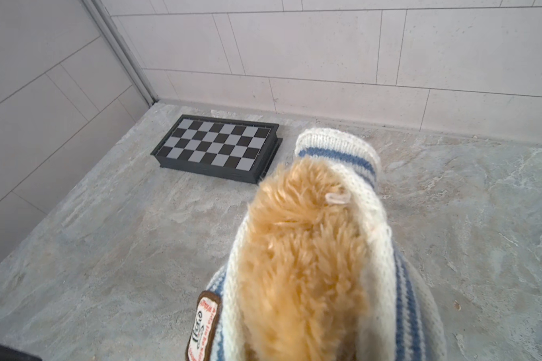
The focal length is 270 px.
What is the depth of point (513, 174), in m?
0.442
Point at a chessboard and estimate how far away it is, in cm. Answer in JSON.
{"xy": [221, 148], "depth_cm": 53.9}
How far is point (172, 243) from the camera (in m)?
0.472
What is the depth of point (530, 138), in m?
0.486
